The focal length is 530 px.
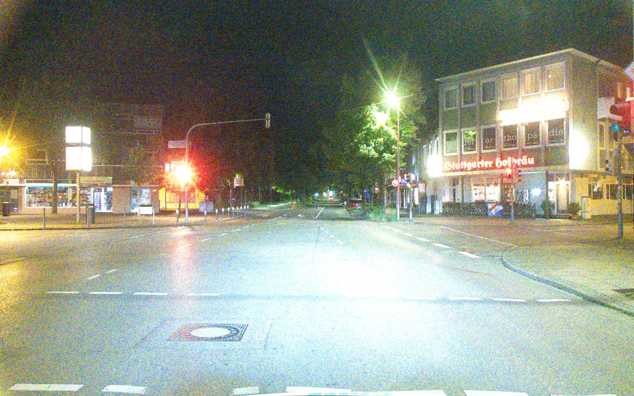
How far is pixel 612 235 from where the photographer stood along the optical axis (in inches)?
877

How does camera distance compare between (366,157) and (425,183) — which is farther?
(425,183)

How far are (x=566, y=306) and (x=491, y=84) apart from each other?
108ft

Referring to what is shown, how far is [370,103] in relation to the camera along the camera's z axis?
4212cm

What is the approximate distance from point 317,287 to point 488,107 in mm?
32100

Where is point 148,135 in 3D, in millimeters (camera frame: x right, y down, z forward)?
(-17035, -5544, 52184)

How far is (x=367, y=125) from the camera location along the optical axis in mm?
39457

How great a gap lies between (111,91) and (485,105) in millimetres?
39379

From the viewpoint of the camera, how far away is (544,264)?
39.3 ft

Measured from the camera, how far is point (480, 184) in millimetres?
43609

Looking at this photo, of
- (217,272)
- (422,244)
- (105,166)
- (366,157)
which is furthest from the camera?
(105,166)

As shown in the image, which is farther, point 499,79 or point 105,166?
point 105,166

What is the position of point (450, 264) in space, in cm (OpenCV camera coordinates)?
(306, 159, 1268)

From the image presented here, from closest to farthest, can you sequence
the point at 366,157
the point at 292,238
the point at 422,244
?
the point at 422,244, the point at 292,238, the point at 366,157

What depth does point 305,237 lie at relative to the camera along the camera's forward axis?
2160 centimetres

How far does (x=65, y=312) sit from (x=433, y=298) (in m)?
5.30

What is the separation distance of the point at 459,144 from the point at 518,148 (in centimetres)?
482

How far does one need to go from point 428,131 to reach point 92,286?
4402 cm

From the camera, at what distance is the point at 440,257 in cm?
1421

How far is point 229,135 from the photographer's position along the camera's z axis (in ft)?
189

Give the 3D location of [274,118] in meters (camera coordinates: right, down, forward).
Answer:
(-2.97, -4.56, 33.43)

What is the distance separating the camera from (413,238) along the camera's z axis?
69.7 feet

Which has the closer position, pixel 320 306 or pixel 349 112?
pixel 320 306
